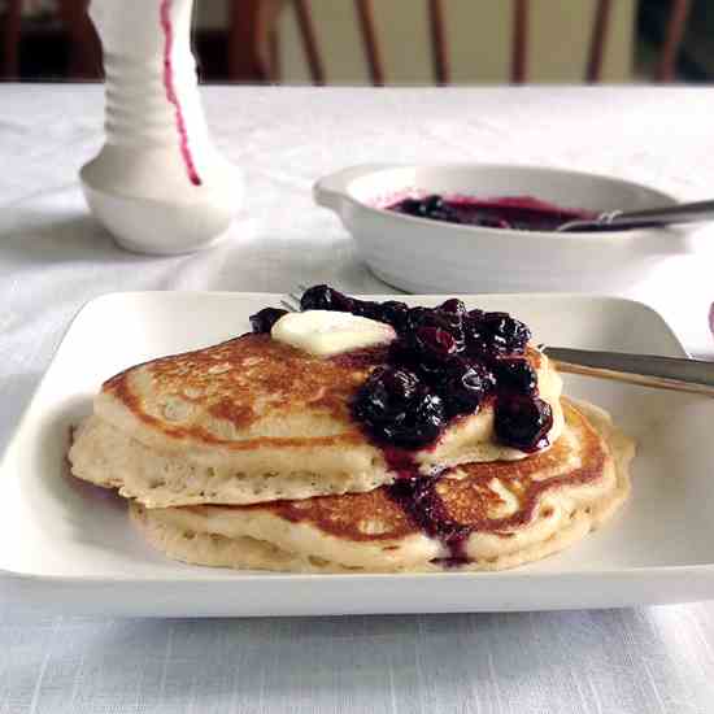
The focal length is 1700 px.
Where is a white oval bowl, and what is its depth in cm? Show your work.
Pixel: (496, 247)
Edges: (314, 197), (693, 247)
Size in the image = √((693 − 314)² + (247 − 197)²) = 382 px
Physical size ≈ 12.9 cm
Depth = focal length × physical size ÷ size in the image = 1700 × 12.9 ÷ 382 = 57.4 cm
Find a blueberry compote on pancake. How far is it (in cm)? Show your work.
Pixel: (438, 390)
Edges: (326, 286), (469, 532)
Size in the image = √((469 − 326)² + (532 − 286)²) = 285 px
Physical size ≈ 7.3 cm
Depth = focal length × physical size ÷ size in the image = 1700 × 7.3 ÷ 285 = 43.5 cm
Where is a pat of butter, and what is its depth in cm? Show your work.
Pixel: (330, 331)
Edges: (271, 330), (395, 334)
Size in the image = √((395 − 271)² + (334 − 330)²) = 124 px
Physical size ≈ 3.3 cm
Depth = focal length × physical size ÷ size in the image = 1700 × 3.3 ÷ 124 = 45.2 cm
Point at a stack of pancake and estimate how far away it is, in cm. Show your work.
Pixel: (322, 470)
Edges: (77, 439), (622, 501)
Size in the image = √((622 − 77)² + (501 − 439)²) = 549 px
Physical size ≈ 13.6 cm
Depth = focal length × physical size ÷ size in the image = 1700 × 13.6 ÷ 549 = 42.1 cm
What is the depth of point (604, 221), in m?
0.610
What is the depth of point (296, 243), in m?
0.669
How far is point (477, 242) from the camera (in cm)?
56.1
